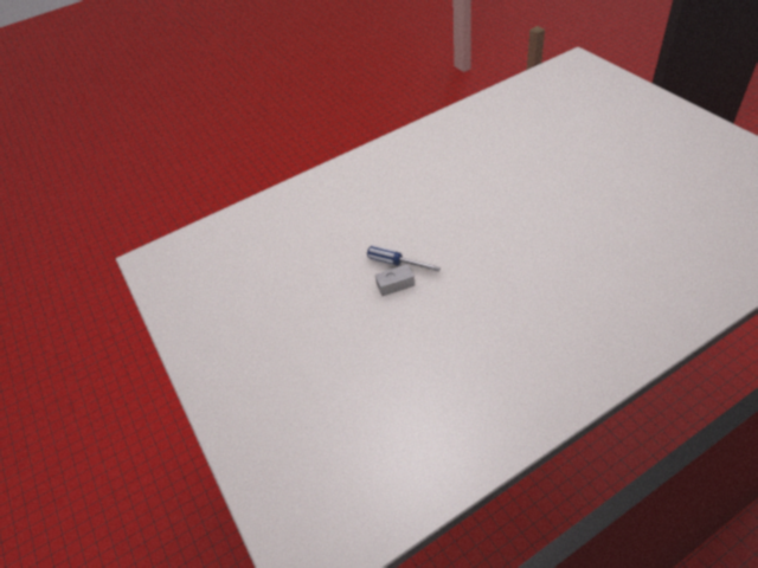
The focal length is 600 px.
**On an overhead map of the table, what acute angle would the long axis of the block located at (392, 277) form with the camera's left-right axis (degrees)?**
18

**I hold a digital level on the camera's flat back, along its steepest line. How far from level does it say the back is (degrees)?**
42

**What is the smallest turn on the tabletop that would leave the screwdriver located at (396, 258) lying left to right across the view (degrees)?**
24

